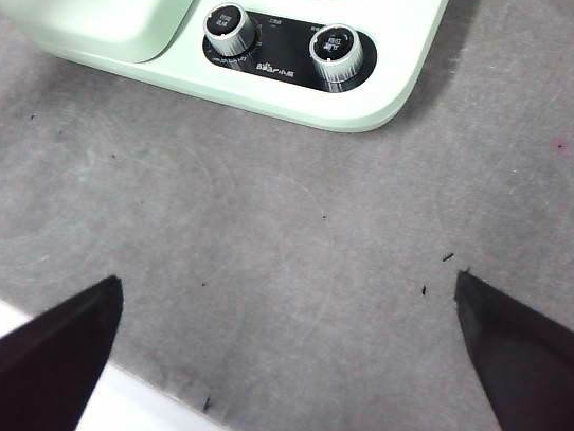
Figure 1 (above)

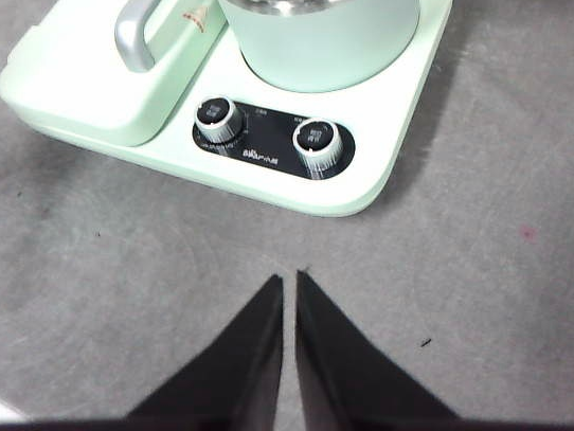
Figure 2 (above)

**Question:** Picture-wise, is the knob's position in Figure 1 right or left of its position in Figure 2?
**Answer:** Right.

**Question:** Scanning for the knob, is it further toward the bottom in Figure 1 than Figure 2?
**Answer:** No.

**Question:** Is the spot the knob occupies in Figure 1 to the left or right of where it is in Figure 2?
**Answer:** Right.

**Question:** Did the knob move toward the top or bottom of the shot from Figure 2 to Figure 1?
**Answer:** Top.

